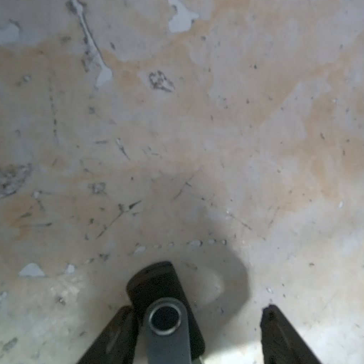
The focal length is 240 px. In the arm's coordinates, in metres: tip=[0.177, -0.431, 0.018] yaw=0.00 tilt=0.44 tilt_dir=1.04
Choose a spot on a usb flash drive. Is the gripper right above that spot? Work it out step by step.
Usb flash drive: pixel (157, 284)
Going straight down, the gripper lands at: (201, 307)
Gap right in the image ≈ -0.019 m
Gap up in the image ≈ 0.016 m
Image right, in the arm's axes = (cos(yaw), sin(yaw)) = (cos(0.00), sin(0.00)) = (1.000, 0.000)
Image up, in the arm's axes = (-sin(yaw), cos(yaw)) = (0.000, 1.000)
Move = gap right × image right + gap up × image up = -0.019 × (1.000, 0.000) + 0.016 × (0.000, 1.000) = (-0.019, 0.016) m
New position = tip + move = (0.177, -0.431) + (-0.019, 0.016) = (0.158, -0.415) m
Length of the move = √((-0.019)² + 0.016²) = 0.025 m
Lined up (within 0.02 m)? 0.025 ≥ 0.02, so no
